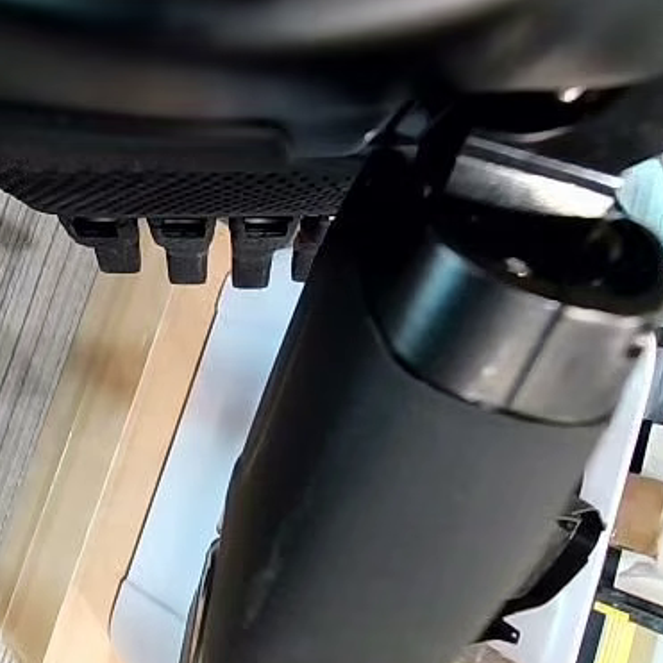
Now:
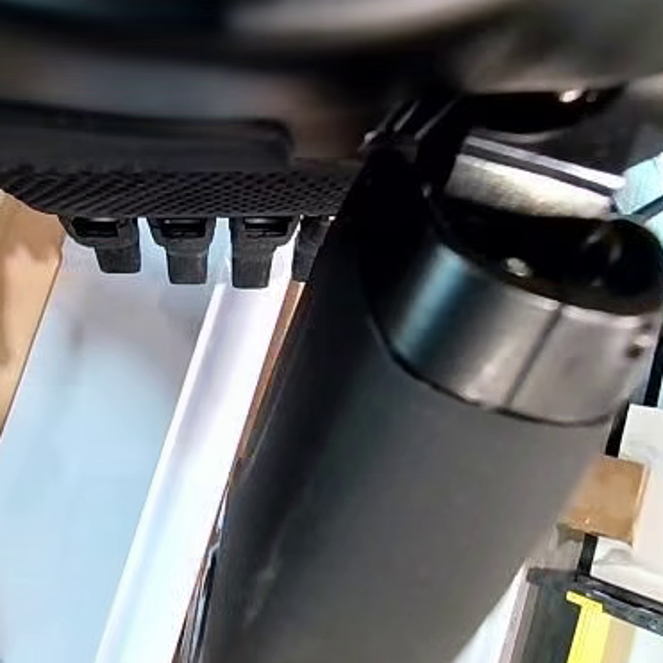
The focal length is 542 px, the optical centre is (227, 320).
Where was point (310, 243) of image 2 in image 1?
on the gripper
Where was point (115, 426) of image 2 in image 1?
hidden
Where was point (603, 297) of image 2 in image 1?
on the gripper
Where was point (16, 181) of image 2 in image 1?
on the gripper
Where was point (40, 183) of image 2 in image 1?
on the gripper
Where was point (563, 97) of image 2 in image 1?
on the gripper
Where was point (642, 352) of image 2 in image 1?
on the gripper
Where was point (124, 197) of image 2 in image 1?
on the gripper
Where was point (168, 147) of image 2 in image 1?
on the gripper
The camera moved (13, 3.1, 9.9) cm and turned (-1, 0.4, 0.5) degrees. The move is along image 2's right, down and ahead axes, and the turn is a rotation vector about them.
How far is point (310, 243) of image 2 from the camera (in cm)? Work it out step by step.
Match in image 1: it moves with the camera, so can't triangulate
Depth ~ 16.0 cm
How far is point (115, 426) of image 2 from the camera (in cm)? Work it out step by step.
Match in image 1: hidden, so can't triangulate
Depth ~ 33.6 cm
